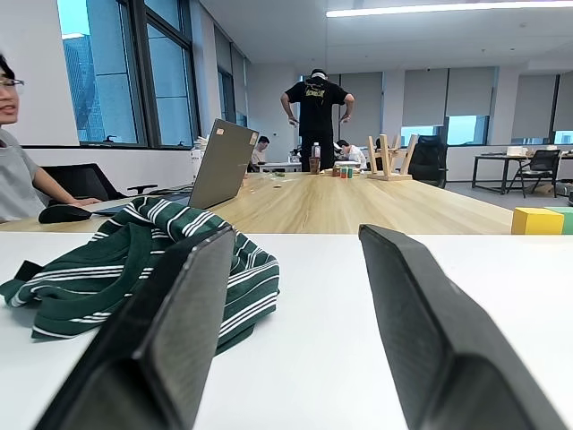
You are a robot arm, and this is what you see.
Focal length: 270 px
Is the point at (x=559, y=232) nearer the camera than the point at (x=80, y=253) is?
a. Yes
b. No
b.
The T-shirt near (x=117, y=263) from the point at (x=125, y=269), distance?
a. 5.1 centimeters
b. 20.7 centimeters
c. 10.3 centimeters
d. 2.5 centimeters
d.
Find the distance between the point at (x=243, y=363) and the point at (x=98, y=256).
a. 31.4 centimeters
b. 18.8 centimeters
b.
Depth of the point at (x=125, y=269) from the viewer?
a. 13.8 centimeters
b. 24.7 centimeters
b.
How much distance separates the camera from the point at (x=98, y=256)?
a. 59.9 centimeters
b. 89.7 centimeters
c. 40.1 centimeters
d. 26.8 centimeters
d.
The point at (x=80, y=253) is how far from the point at (x=60, y=327)?
a. 7.5 centimeters
b. 4.1 centimeters
a.
